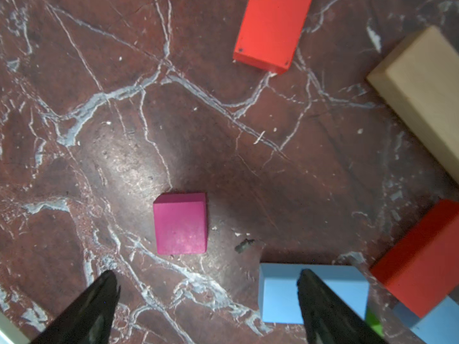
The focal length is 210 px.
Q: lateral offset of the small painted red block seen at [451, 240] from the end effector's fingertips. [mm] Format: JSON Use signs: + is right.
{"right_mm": 135}
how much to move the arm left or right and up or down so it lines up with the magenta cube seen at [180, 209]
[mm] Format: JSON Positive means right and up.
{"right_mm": -16, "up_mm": 8}
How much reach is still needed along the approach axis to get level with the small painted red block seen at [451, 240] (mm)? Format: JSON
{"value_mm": 25}
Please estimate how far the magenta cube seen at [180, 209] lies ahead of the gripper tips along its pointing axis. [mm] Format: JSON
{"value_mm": 35}
